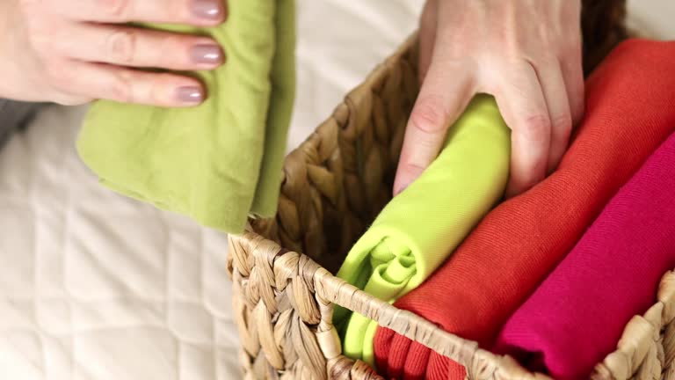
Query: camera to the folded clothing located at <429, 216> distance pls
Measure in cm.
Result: 57.2 cm
